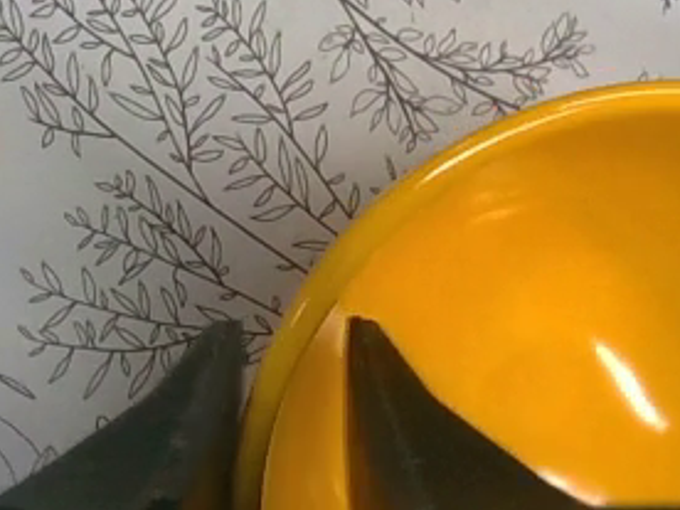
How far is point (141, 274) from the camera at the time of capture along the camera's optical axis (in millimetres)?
173

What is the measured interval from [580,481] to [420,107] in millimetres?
72

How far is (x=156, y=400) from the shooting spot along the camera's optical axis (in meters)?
0.107

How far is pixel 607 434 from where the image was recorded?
17.3 centimetres

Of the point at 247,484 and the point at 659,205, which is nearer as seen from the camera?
the point at 247,484

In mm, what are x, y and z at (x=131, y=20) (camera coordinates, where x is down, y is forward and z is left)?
(-41, 167, 37)

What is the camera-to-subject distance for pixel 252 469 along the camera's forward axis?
11.7 cm

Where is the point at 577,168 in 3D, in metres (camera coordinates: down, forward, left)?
(-0.013, 0.150, -0.036)

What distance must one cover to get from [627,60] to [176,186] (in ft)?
0.283

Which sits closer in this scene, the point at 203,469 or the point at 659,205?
the point at 203,469

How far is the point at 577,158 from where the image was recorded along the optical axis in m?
0.148

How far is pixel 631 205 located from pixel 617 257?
12mm

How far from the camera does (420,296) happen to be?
160 millimetres

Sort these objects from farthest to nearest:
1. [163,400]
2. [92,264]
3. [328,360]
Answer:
[92,264] > [328,360] > [163,400]

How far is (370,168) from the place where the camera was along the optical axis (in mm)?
176

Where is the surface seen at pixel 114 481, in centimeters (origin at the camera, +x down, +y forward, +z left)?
(2.0, 8.5, 2.0)

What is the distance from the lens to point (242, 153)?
173 millimetres

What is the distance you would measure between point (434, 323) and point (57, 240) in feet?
0.222

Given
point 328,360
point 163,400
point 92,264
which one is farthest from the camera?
point 92,264

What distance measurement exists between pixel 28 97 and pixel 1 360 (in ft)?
0.155

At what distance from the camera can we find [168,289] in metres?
0.174
